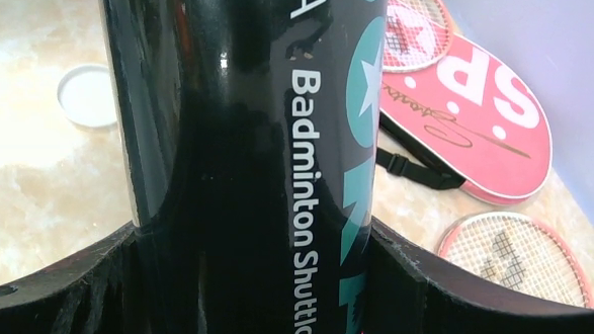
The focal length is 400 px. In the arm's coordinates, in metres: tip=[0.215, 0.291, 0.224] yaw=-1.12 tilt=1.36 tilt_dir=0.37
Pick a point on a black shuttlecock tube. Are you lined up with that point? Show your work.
Black shuttlecock tube: at (249, 119)
Going straight down, the gripper lands at: (260, 218)
Gap right in the image ≈ -0.029 m
Gap up in the image ≈ -0.008 m (measured in the arm's xy plane; from this camera angle, the point appears above the landing spot)
Image right, in the arm's axes = (cos(yaw), sin(yaw)) = (cos(-1.12), sin(-1.12)) = (0.436, -0.900)
Image up, in the arm's axes = (-sin(yaw), cos(yaw)) = (0.900, 0.436)
Move = gap right * image right + gap up * image up = -0.029 * (0.436, -0.900) + (-0.008) * (0.900, 0.436) = (-0.020, 0.023) m
New position = tip + move = (0.215, 0.291) + (-0.020, 0.023) = (0.195, 0.314) m
Distance to move = sqrt((-0.020)^2 + 0.023^2) = 0.030 m
Lined up (within 0.02 m)? 0.030 >= 0.02, so no
